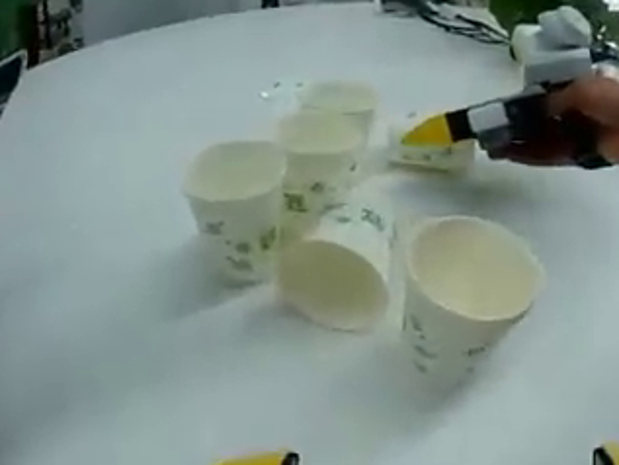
What's the depth to point (305, 61)?
687 mm
What's the camera depth reading for point (342, 108)?
346 mm
In this image, which is closer: point (157, 147) or point (389, 96)?
point (157, 147)
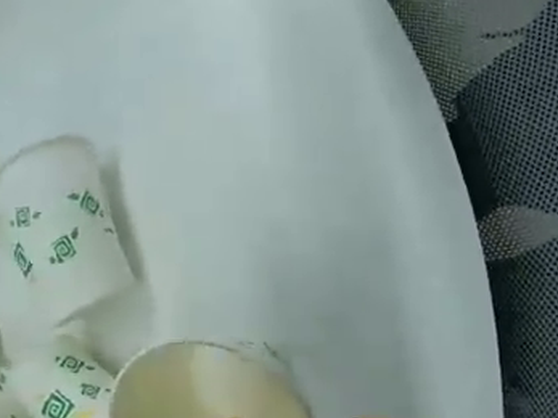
What's the depth to point (555, 94)?
158 mm
What's the camera depth reading for point (262, 65)?
207 mm
In this image, which is closer: point (89, 28) or point (344, 248)?
point (344, 248)
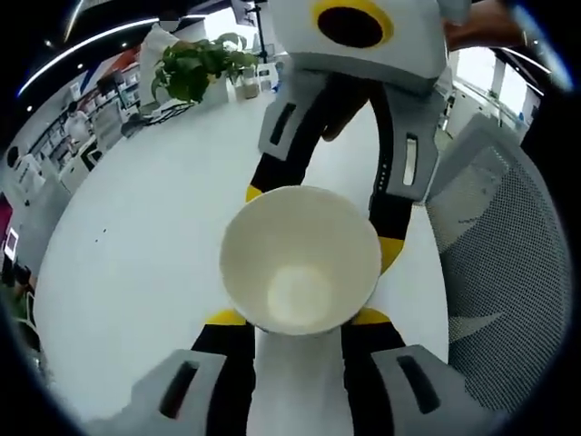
What's the depth to point (320, 268)?
108 mm
What's the camera depth reading for point (408, 94)?
69 mm
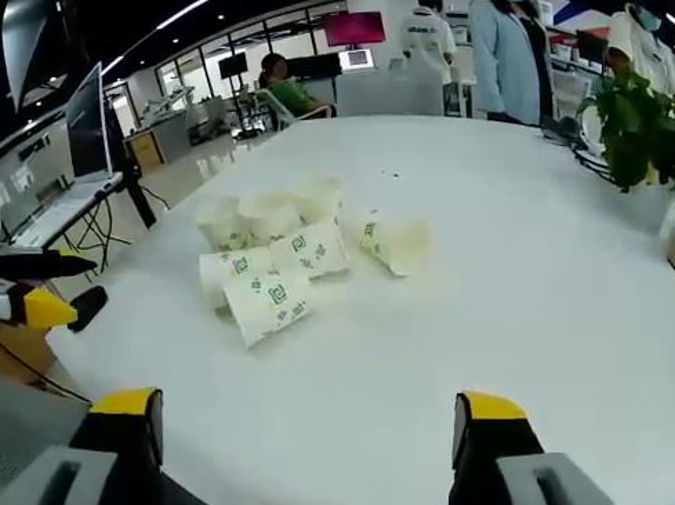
What's the depth to point (278, 135)?
1022 mm
What's the camera depth reading for point (341, 380)?
253 mm
